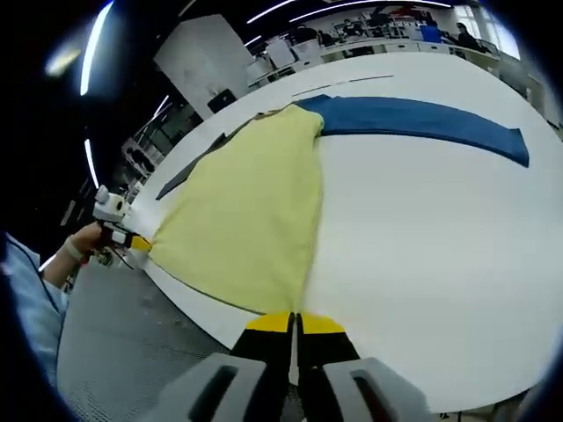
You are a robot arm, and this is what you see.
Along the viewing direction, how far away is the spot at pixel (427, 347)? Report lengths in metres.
0.068

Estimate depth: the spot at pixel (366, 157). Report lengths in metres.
0.174

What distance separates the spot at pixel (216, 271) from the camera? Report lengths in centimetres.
17.9

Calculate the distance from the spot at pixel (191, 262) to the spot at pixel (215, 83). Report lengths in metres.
2.899

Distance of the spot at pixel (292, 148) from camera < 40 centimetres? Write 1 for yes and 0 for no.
1

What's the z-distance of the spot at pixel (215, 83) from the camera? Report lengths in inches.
76.6

